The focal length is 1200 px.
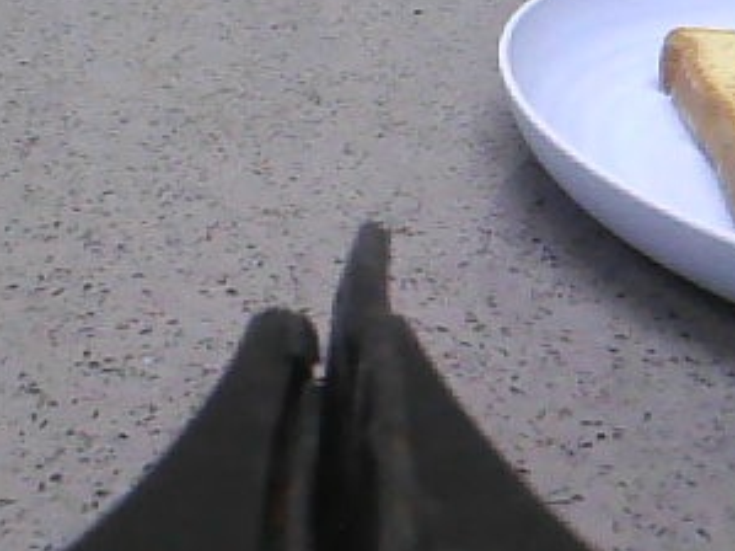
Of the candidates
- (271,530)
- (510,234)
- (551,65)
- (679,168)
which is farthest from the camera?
(551,65)

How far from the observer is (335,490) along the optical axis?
109 millimetres

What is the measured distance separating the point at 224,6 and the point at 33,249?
177 millimetres

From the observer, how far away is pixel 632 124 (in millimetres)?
354

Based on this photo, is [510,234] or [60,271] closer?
[60,271]

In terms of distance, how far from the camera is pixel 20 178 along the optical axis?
1.034 ft

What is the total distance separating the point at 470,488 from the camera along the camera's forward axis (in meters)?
0.088

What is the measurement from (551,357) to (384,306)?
0.144 meters

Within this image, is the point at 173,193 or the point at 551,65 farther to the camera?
the point at 551,65

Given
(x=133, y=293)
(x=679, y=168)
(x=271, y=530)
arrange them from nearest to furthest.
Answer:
(x=271, y=530) → (x=133, y=293) → (x=679, y=168)

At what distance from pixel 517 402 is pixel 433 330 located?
0.093 feet

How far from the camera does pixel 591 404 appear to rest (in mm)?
249

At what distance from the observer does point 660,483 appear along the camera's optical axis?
0.230m

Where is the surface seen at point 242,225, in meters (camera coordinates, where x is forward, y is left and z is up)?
(0.302, 0.031, 0.013)

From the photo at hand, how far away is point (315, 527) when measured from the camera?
107 mm

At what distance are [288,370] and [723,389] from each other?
0.547ft

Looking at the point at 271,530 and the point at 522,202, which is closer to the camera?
the point at 271,530

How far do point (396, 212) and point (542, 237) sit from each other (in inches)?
1.47

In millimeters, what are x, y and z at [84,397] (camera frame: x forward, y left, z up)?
(242, 56, -24)

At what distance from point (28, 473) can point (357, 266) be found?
11.3 centimetres

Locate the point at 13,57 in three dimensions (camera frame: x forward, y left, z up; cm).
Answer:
(38.5, 11.5, 7.0)

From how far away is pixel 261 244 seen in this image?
0.965ft

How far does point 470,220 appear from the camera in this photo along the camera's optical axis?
1.013ft
